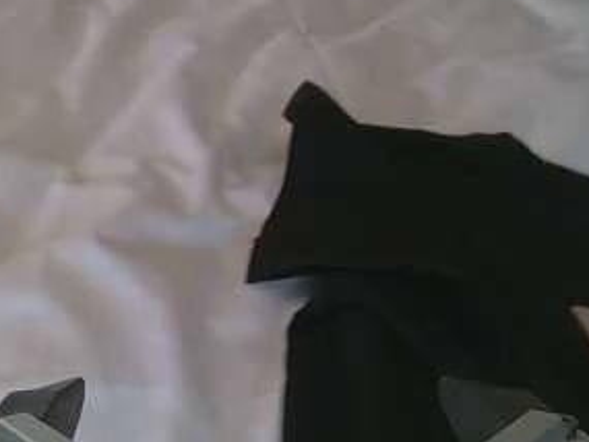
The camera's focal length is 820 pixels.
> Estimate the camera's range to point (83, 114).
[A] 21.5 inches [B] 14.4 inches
A
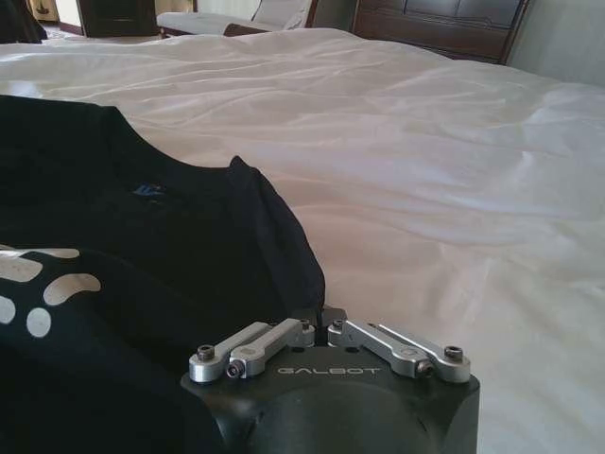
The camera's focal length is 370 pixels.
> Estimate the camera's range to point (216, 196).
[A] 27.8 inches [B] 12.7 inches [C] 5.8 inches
B
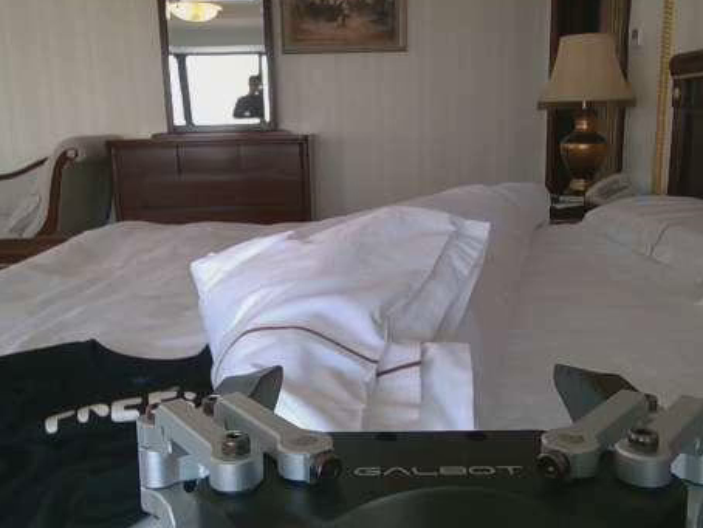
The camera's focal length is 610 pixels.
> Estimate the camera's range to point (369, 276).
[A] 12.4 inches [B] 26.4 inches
B
